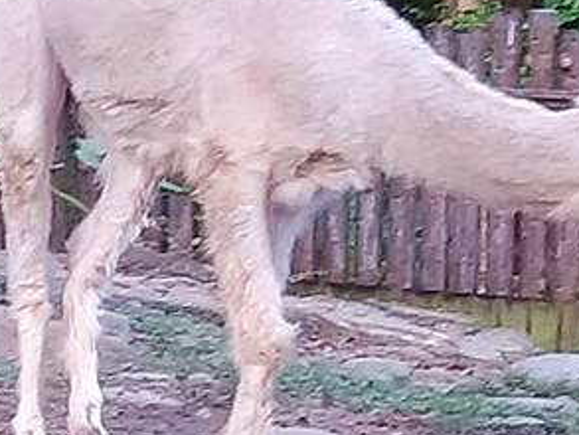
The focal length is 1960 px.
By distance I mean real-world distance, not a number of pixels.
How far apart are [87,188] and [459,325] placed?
2206mm

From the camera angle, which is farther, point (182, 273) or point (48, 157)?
point (182, 273)

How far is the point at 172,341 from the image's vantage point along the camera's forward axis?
26.4ft

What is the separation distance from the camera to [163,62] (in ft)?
18.2

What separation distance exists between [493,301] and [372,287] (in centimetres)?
64

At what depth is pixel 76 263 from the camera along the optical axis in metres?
5.99

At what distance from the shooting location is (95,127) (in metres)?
5.91

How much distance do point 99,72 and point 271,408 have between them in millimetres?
1147

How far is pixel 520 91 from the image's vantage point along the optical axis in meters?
9.61

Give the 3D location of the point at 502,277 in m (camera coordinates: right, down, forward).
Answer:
(1.07, 0.30, 9.78)

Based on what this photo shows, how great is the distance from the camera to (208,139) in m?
5.41

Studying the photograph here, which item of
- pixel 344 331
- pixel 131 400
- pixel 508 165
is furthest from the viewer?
pixel 344 331

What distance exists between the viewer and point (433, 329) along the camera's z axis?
9.38m

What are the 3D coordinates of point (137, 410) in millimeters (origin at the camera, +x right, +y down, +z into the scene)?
(-524, 663, 6764)

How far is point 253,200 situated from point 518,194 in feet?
2.36

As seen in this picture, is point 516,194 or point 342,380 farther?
point 342,380

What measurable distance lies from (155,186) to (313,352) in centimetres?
252

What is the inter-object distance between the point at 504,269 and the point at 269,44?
182 inches

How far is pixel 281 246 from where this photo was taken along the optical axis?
5.65 m

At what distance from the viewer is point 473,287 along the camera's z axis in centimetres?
982

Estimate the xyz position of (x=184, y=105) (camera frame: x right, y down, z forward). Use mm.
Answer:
(-296, -315, 5540)

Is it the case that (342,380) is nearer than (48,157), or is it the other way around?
(48,157)

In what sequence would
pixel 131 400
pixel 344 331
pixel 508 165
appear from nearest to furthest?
pixel 508 165
pixel 131 400
pixel 344 331
